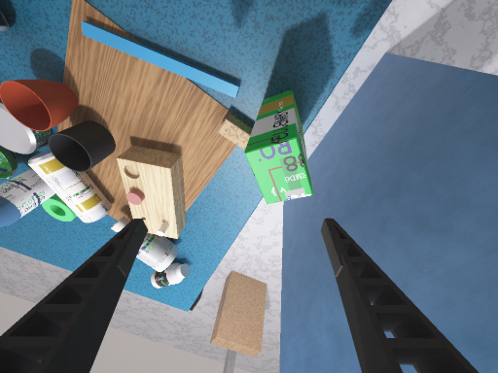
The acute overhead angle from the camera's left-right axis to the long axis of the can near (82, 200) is 75 degrees.
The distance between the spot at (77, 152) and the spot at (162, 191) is 0.149 metres.
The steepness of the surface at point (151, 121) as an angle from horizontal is 0 degrees.
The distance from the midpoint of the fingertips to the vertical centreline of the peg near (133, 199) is 0.229 metres.
